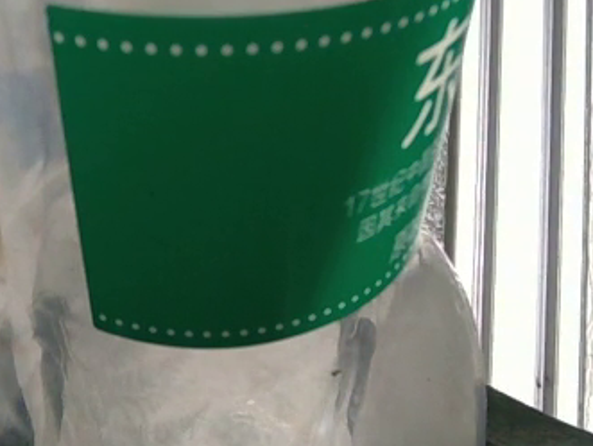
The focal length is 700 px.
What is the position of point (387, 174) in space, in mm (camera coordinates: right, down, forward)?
(9, -5, 74)

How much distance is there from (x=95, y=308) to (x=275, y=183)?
2.5 cm

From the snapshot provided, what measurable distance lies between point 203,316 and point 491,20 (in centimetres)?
32.4

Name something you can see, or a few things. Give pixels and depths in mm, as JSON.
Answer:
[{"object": "green-label bottle", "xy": [240, 156], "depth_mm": 65}]

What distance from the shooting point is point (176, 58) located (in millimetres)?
59

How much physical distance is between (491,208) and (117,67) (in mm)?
313

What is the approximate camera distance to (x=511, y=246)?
352mm

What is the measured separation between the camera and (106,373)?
0.078 m

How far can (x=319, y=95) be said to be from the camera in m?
0.063

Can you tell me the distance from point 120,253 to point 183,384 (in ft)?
0.058

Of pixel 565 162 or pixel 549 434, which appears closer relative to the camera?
pixel 549 434

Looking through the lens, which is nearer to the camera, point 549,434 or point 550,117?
point 549,434

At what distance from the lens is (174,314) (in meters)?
0.075

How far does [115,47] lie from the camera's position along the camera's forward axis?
2.32 inches

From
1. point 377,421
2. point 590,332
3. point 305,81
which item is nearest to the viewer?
point 305,81

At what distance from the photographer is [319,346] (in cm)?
8.1

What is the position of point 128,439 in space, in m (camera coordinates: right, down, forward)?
(-0.019, 0.025, 0.079)

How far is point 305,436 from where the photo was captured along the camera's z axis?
0.081 m
